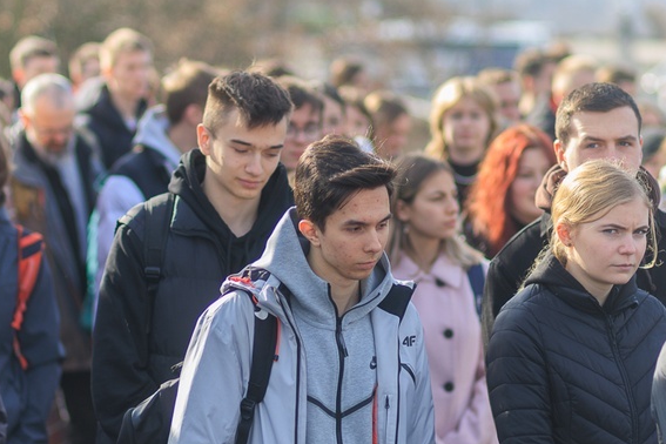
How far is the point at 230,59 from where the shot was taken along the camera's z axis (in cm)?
4257

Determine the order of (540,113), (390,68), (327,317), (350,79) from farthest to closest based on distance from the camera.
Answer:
(390,68) → (350,79) → (540,113) → (327,317)

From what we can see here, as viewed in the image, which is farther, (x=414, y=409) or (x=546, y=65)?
(x=546, y=65)

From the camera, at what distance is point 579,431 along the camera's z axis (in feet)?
24.7

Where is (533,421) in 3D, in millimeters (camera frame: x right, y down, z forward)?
(609, 604, 7562)

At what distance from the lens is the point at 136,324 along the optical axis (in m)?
8.90

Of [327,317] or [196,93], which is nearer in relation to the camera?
[327,317]

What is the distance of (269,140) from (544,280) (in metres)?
1.55

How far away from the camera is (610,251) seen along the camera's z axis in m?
7.66

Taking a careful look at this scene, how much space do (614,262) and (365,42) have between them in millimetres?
41017

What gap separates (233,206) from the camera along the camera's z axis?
360 inches

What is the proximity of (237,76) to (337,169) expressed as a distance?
2.01 m

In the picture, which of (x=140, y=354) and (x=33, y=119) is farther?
(x=33, y=119)

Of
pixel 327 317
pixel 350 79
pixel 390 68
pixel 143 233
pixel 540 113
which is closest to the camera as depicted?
pixel 327 317

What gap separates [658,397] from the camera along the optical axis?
6.19m

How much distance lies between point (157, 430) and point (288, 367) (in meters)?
0.77

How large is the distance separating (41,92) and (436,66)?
3716 cm

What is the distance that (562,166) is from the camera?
9210mm

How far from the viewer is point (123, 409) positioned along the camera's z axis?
8.88 metres

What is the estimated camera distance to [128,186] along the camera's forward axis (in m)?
11.9

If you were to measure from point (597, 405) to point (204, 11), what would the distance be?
34924 mm

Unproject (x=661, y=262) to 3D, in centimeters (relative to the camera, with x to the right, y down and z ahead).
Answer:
(117, 14, 890)

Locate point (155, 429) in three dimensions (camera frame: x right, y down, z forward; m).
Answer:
(-0.55, 0.64, 7.66)
